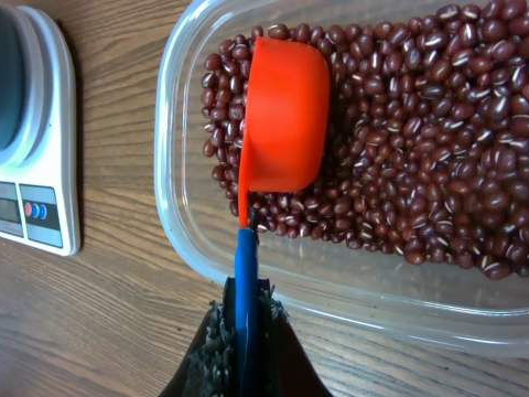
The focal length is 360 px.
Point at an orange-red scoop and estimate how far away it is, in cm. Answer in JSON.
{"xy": [289, 78], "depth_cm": 13.2}
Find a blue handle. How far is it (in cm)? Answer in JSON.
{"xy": [247, 242], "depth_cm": 9.3}
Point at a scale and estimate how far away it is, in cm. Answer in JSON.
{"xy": [30, 172], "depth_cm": 32.2}
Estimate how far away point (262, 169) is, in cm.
13.9
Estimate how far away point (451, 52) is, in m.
0.123
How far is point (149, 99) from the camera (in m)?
0.264
